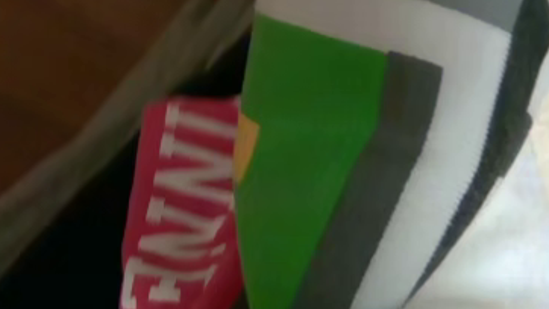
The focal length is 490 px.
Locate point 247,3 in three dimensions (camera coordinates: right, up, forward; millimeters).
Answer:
(-16, 94, 301)

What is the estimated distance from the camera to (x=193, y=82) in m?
0.254

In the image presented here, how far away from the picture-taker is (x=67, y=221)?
0.735ft

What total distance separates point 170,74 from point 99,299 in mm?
139

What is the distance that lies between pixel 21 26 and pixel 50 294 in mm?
246

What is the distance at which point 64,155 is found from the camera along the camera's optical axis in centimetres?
29.1

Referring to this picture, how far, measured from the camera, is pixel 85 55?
35.1cm

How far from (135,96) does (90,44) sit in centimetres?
8.2

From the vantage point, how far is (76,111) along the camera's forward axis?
327mm

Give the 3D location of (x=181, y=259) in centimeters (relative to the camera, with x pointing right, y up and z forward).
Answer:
(-3.6, -4.1, 20.0)

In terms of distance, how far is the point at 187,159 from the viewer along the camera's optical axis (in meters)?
0.215

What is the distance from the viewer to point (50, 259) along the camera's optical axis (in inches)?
8.48

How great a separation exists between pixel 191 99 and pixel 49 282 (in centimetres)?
9.9

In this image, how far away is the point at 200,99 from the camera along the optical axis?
9.52 inches

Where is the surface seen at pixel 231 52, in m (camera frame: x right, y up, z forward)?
(-0.023, 0.055, 0.261)

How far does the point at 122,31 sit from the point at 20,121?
91 millimetres

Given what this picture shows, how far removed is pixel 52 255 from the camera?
0.216m
